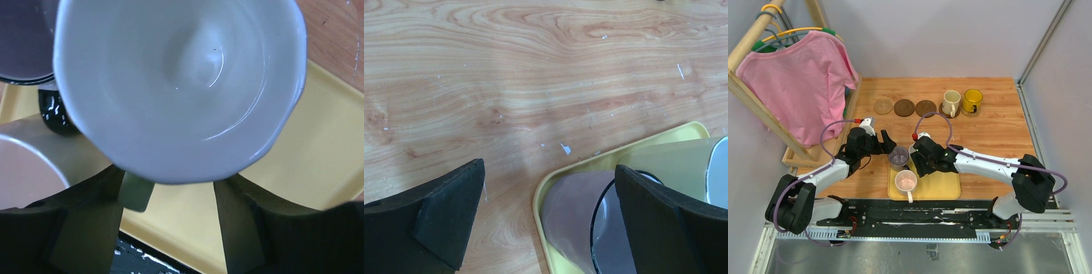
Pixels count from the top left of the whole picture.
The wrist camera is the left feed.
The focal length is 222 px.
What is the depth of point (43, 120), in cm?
12.4
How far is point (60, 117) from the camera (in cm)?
12.4
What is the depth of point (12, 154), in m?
0.13
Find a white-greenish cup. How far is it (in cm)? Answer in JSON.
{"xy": [177, 85], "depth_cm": 17.4}
